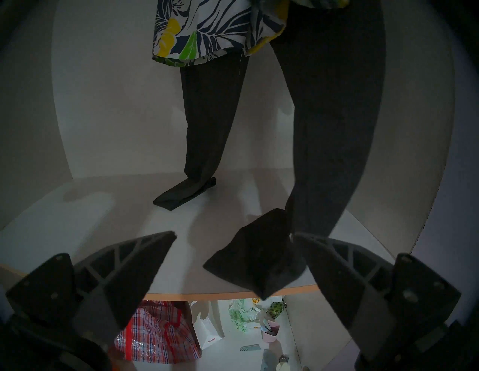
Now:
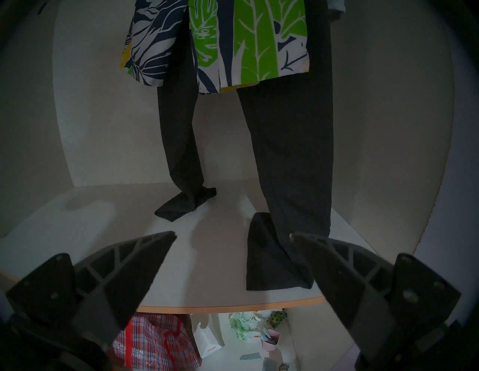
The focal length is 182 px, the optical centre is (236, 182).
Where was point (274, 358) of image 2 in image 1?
[274, 350]
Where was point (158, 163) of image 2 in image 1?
[156, 153]
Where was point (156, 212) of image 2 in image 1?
[154, 201]
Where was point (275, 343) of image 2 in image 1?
[275, 334]
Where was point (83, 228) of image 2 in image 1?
[81, 218]
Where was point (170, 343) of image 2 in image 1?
[170, 334]
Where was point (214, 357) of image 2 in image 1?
[214, 348]
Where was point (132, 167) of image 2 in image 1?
[130, 157]
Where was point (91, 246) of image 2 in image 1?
[89, 236]
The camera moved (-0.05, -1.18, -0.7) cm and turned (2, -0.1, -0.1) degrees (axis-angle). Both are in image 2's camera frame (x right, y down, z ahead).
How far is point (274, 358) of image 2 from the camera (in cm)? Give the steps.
In image 1: (274, 350)
Lens distortion: too large to triangulate
Depth ≈ 68.7 cm
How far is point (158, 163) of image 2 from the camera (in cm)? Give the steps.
In image 1: (156, 153)
Lens distortion: small
Corrected for the turn = (156, 153) rotated by (-2, 0.1, 0.1) degrees = (157, 159)
Shift in y = 159 − 163 = -4 px, too small to triangulate
Depth ≈ 68.8 cm
